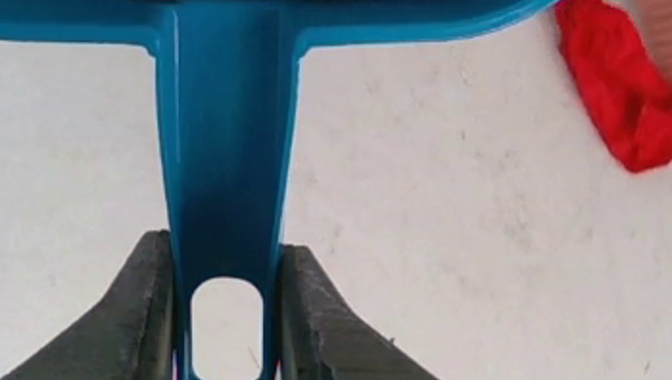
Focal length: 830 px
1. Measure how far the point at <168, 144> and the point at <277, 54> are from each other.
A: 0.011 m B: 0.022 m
B
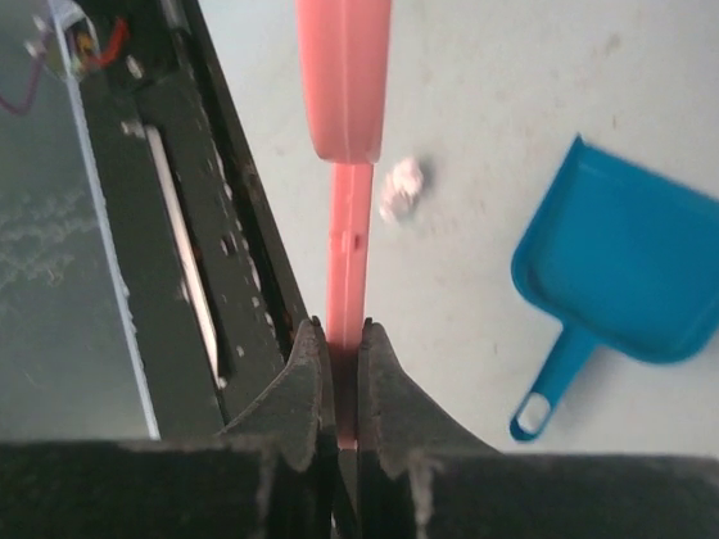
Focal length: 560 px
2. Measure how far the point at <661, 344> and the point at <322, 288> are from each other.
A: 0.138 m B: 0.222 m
B
